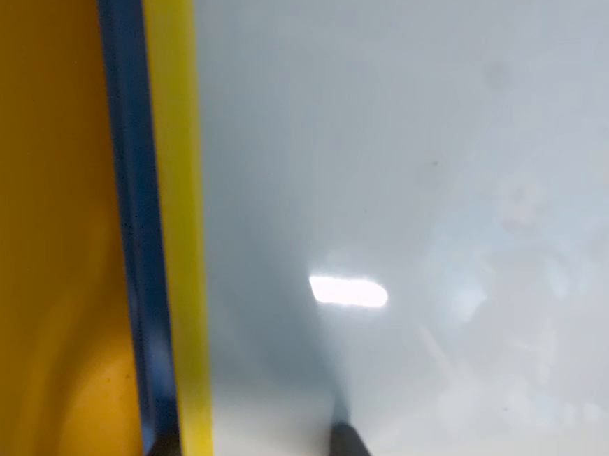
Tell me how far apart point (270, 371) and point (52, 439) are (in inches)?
1.93

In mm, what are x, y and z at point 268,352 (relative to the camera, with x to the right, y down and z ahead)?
(-7, 22, 91)

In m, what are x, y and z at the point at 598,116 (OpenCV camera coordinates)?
(0.042, -0.016, 0.074)

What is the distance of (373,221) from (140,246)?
3.8cm

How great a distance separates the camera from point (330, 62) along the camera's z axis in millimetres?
63

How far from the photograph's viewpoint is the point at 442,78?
6.6cm

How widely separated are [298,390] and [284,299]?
0.021 metres

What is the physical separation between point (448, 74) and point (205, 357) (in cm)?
6.0

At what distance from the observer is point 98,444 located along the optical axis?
0.327 feet

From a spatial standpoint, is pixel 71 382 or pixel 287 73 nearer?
pixel 287 73

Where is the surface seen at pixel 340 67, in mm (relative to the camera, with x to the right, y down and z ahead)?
(5, -21, 63)

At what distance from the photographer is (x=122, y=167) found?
2.66 inches

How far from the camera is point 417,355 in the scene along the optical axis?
9.9cm

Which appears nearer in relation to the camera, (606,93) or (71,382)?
(606,93)

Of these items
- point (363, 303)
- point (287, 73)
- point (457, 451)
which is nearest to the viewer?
point (287, 73)

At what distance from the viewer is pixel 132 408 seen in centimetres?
9.8

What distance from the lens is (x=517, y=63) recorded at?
67mm

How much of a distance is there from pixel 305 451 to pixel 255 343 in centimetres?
2.9

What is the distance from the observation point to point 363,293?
3.49 inches

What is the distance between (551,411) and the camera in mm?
114

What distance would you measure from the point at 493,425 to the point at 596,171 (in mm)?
60

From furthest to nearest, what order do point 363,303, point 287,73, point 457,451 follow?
point 457,451, point 363,303, point 287,73
